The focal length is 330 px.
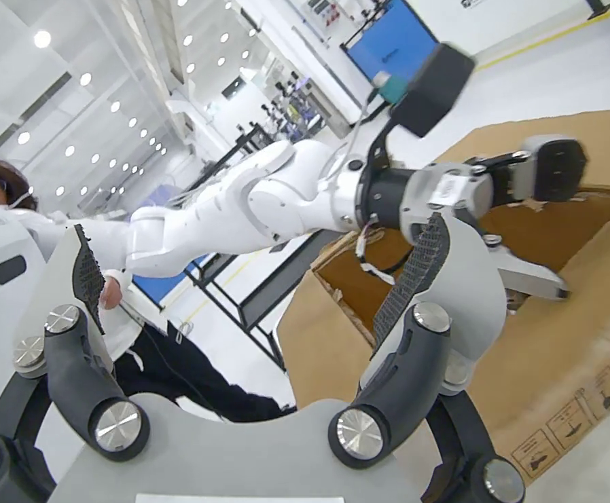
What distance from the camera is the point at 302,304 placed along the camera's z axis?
513mm

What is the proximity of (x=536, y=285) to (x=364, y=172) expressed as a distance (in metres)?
0.156

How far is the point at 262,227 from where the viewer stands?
1.287ft

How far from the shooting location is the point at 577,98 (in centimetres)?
169.5

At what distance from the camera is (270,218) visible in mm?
366

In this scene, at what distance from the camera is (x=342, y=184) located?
1.031ft

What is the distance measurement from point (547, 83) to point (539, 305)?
2.391m

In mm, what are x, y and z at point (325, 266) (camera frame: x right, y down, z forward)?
(25, 25, 553)

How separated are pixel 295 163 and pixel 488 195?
18.2 cm

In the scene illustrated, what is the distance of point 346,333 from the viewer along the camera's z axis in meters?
0.395

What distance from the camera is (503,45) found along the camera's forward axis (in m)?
2.968

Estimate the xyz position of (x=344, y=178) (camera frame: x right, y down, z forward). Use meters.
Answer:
(0.034, -0.068, 0.313)

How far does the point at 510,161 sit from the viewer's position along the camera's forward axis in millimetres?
279

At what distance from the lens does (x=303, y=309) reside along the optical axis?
0.502m

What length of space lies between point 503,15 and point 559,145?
348.5cm

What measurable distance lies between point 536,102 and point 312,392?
7.564ft

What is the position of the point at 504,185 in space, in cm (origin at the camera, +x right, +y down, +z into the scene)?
(16.6, -5.5, 29.1)
